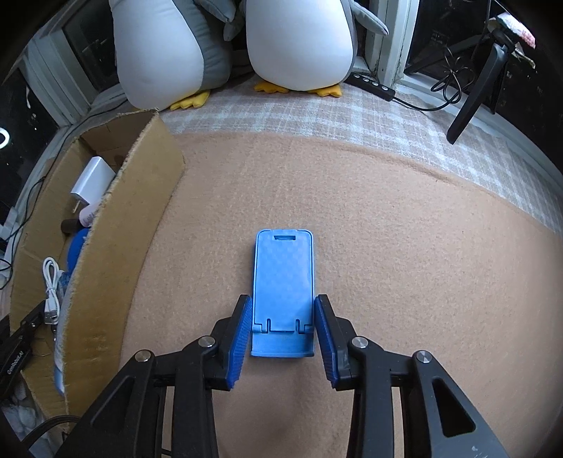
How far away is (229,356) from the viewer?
0.070 metres

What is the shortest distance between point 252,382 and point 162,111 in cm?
33.5

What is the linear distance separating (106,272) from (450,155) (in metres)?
0.323

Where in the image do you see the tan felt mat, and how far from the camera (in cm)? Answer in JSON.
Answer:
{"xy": [405, 229], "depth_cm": 14.3}

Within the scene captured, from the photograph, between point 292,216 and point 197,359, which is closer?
point 197,359

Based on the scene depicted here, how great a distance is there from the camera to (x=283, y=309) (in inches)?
4.44

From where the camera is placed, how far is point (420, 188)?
155 mm

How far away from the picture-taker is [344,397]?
108 millimetres

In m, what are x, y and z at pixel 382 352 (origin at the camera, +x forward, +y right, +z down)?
(0.066, 0.036, 0.039)

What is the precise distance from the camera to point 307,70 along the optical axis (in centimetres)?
17.2

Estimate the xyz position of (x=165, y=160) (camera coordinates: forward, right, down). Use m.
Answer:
(0.142, -0.091, -0.065)

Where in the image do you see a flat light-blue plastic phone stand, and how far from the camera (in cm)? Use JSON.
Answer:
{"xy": [283, 278], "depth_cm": 11.9}

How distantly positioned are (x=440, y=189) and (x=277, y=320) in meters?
0.176

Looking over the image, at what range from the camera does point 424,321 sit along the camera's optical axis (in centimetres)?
11.9

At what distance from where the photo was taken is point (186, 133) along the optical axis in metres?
0.200

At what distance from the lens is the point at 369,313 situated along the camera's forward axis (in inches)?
4.94

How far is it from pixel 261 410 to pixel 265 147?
8.00 inches

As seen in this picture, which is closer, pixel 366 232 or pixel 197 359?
pixel 197 359

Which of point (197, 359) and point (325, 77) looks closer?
point (197, 359)
